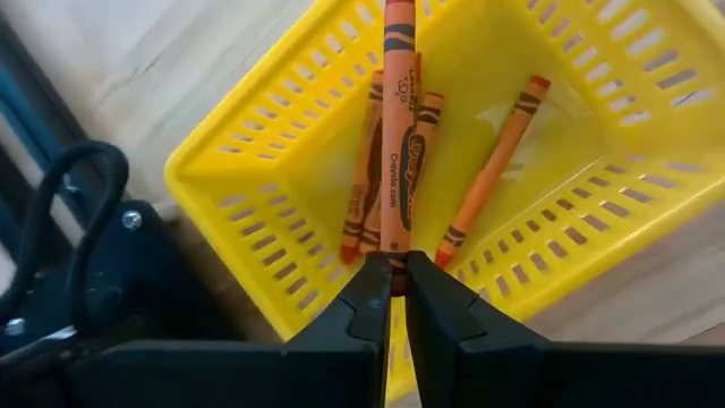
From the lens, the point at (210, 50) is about 18.1 cm away.
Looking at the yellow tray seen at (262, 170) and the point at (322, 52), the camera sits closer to the point at (322, 52).
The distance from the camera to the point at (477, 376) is 5.3 cm.
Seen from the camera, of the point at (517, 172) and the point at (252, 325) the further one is the point at (252, 325).
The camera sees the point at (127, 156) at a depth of 20.0 cm.
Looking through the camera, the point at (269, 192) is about 16.4 cm away.
